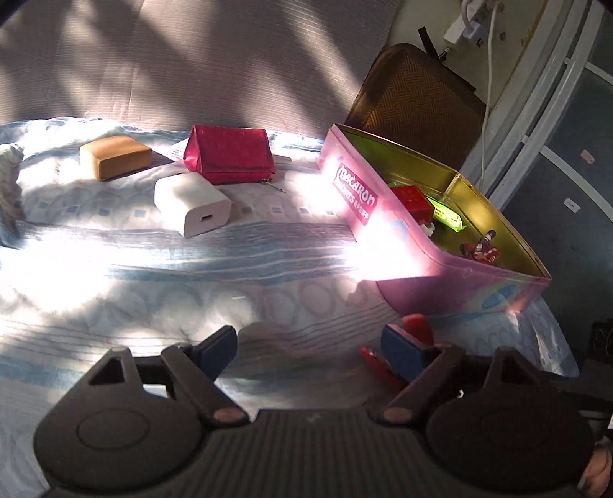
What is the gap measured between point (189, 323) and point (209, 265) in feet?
0.17

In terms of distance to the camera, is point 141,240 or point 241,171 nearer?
point 141,240

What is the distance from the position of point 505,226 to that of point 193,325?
0.48 meters

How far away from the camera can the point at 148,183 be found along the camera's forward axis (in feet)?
0.76

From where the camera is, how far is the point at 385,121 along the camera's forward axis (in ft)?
1.45

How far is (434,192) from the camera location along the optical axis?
0.52m

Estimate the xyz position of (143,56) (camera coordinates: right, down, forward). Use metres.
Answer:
(-0.216, -0.262, 0.240)

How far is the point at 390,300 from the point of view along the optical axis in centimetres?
23.7

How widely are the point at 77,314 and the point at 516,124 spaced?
2.662 ft

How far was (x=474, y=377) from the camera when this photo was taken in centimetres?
8.3

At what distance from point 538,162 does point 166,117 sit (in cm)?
70.8

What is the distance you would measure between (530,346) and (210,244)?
378 mm

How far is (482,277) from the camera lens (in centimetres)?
22.6

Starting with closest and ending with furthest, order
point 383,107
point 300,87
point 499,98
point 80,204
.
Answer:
point 80,204, point 300,87, point 383,107, point 499,98

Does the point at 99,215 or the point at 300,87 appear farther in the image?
the point at 300,87

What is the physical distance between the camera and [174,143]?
30.3cm

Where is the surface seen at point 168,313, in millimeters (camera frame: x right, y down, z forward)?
(-84, 29, 150)

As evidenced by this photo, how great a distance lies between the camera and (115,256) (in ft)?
0.52

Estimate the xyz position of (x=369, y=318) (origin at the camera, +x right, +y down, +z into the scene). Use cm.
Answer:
(4.2, 4.2, 21.4)

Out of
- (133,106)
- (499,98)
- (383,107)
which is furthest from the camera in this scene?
(499,98)

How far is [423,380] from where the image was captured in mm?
74

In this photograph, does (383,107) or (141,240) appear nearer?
(141,240)

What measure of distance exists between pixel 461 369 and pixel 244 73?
404mm
